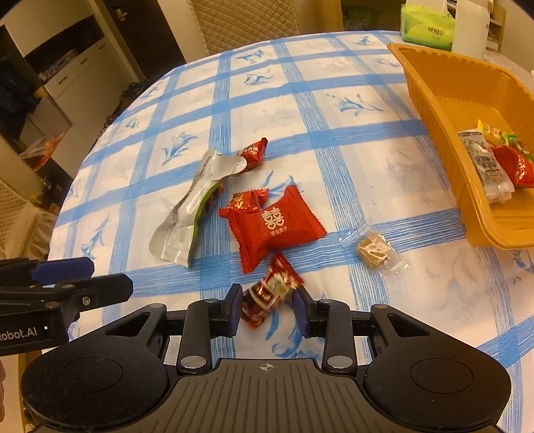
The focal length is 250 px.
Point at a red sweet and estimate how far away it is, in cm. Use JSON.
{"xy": [286, 224], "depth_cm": 17.4}
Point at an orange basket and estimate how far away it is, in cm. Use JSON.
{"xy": [455, 91], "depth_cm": 22.4}
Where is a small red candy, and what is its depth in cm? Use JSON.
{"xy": [247, 202], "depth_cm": 19.4}
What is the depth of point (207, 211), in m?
0.225
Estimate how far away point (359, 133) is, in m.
0.234
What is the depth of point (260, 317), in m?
0.163
